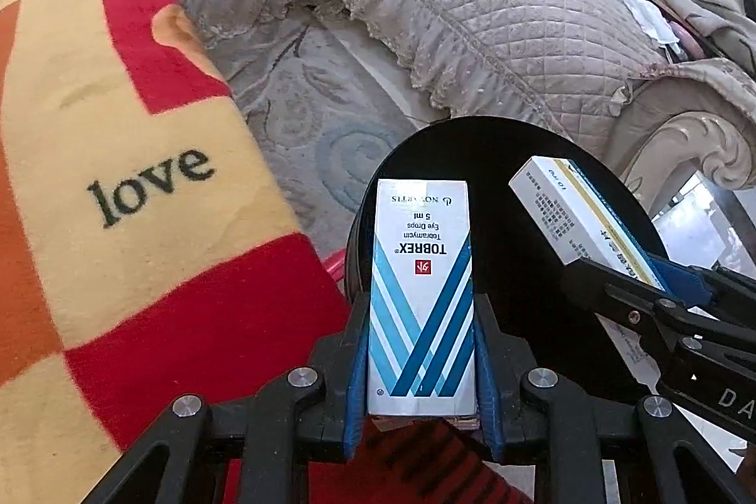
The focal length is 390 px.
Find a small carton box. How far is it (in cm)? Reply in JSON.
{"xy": [420, 368], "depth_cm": 9.5}
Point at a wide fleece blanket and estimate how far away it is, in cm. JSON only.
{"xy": [117, 258], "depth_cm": 11.1}
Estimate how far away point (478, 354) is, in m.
0.094
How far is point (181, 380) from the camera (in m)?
0.100
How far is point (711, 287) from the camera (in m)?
0.146
